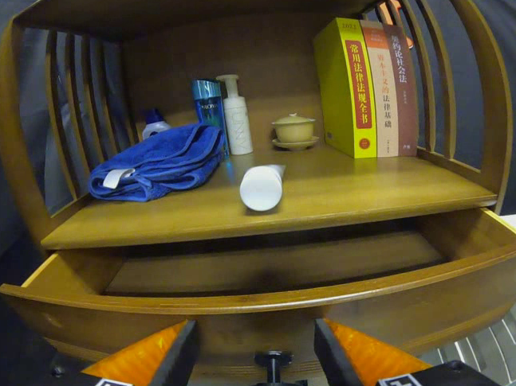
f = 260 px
Prompt: If this photo were printed on thin paper and viewed from the printed side, on which side would the small blue-capped bottle at (154, 122) be: right or left?
1) left 2) right
Response: 1

Prompt: If a finger tracing straight across the picture must touch the small blue-capped bottle at (154, 122) before the white pump bottle at (237, 116), does it start from the left or right?
1) right 2) left
Response: 2

Prompt: In a left-right mirrored copy of this photo, which side shows the crumpled blue towel at (162, 164), left or right?
1) left 2) right
Response: 2

